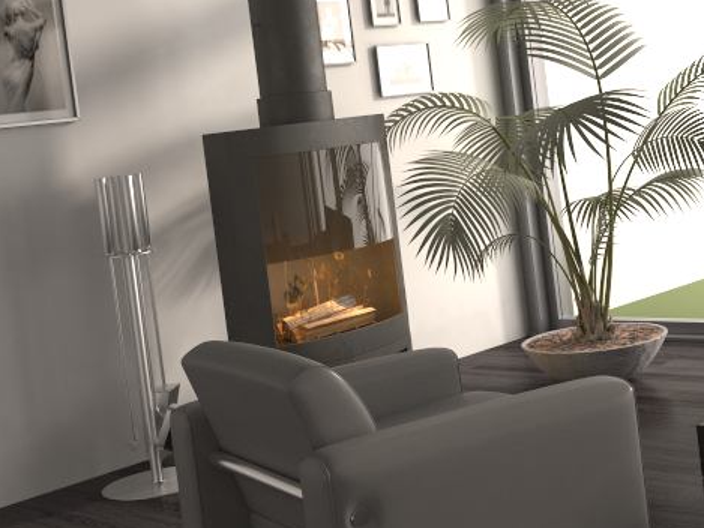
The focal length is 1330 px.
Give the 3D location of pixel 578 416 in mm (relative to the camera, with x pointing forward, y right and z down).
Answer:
(3055, 521, 350)

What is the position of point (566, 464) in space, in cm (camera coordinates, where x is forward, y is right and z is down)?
(304, 49, 46)

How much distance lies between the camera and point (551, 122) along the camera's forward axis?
16.1ft

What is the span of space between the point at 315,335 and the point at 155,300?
69cm

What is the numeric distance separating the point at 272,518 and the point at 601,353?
7.44 ft

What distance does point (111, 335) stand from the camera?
5.27 m

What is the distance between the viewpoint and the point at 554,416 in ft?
9.93

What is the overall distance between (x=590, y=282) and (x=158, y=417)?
6.24 ft

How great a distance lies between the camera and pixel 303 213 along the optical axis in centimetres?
499

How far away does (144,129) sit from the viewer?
5.36m

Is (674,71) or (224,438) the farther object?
(674,71)

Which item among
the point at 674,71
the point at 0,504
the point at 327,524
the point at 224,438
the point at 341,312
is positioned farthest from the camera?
the point at 674,71

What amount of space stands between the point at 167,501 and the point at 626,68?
4089mm

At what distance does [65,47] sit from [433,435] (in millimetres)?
2807

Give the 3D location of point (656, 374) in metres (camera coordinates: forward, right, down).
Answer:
(5.61, 1.29, 0.47)

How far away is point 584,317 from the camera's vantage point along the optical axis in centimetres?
558

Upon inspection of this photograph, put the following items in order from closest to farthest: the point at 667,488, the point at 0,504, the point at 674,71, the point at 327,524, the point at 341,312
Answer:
the point at 327,524
the point at 667,488
the point at 0,504
the point at 341,312
the point at 674,71

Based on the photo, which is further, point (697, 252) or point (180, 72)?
point (697, 252)

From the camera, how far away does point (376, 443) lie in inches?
113

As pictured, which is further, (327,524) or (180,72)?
(180,72)

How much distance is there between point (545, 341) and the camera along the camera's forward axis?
568cm

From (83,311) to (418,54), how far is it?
84.5 inches

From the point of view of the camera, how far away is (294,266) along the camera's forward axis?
5456 millimetres
